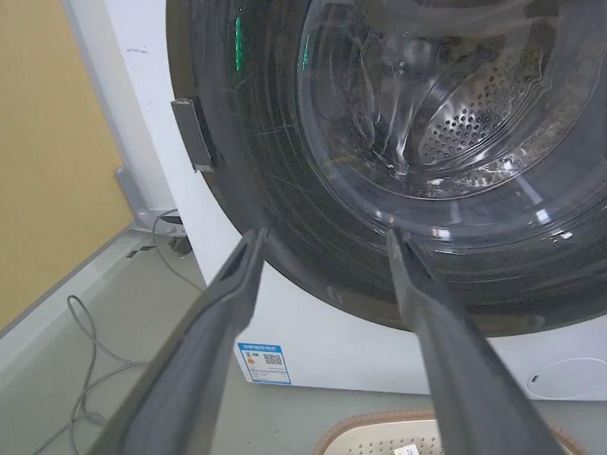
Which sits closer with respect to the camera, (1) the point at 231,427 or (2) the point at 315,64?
(2) the point at 315,64

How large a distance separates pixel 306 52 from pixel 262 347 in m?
0.402

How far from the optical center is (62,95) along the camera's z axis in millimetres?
765

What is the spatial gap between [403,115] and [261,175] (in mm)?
154

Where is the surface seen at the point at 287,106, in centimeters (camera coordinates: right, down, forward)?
(-1.5, -10.7, 27.3)

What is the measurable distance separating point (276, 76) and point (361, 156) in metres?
0.114

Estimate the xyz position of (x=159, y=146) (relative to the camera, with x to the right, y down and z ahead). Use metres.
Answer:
(-0.142, -0.080, 0.314)

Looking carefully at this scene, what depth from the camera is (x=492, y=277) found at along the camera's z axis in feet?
0.996

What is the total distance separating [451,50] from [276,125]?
17.1cm

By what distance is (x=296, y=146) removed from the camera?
0.951 feet

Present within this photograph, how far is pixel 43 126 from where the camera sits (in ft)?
2.412

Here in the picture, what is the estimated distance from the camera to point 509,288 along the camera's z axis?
297 mm

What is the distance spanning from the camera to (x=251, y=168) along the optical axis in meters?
0.281

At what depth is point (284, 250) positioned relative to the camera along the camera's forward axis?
1.049 feet

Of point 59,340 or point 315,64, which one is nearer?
point 315,64

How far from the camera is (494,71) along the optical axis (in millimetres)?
262

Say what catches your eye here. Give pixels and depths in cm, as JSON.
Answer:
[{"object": "yellow wall", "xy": [7, 190], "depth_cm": 68.1}, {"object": "metal hinge", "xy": [191, 134], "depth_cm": 25.6}]

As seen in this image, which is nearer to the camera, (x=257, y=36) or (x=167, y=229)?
(x=257, y=36)
